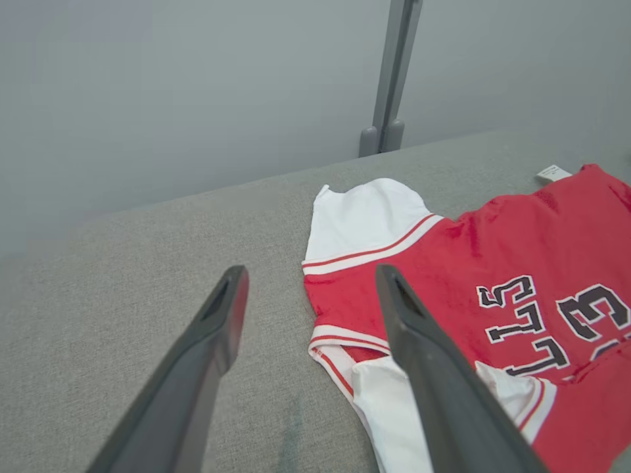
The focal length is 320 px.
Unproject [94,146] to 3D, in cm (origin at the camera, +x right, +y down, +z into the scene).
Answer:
(-37.3, -15.2, 54.1)

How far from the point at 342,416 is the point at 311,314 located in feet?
0.280

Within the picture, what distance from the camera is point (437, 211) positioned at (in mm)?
373

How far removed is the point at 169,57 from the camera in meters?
0.481

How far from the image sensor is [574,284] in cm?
29.9

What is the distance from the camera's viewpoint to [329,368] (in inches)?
10.12

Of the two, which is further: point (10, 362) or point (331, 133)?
point (331, 133)

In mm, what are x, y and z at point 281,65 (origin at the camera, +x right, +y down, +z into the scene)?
(-58, -292, 546)

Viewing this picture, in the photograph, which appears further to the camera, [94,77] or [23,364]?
[94,77]

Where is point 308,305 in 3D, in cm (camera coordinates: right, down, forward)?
(-0.7, 6.4, 30.2)

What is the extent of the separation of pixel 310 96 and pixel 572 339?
1.767 feet

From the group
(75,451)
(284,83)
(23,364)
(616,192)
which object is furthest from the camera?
(284,83)

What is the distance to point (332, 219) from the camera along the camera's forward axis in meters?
0.361

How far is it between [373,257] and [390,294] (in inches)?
9.14

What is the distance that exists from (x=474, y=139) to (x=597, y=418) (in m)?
0.384

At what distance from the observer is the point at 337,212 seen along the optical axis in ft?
1.217

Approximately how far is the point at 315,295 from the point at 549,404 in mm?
192

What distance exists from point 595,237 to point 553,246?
0.053 metres

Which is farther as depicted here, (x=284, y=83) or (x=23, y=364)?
(x=284, y=83)

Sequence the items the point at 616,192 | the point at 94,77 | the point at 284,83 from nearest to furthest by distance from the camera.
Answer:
1. the point at 616,192
2. the point at 94,77
3. the point at 284,83

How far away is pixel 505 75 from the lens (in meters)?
0.717

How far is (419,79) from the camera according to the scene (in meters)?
0.667

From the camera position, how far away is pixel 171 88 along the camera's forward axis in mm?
514
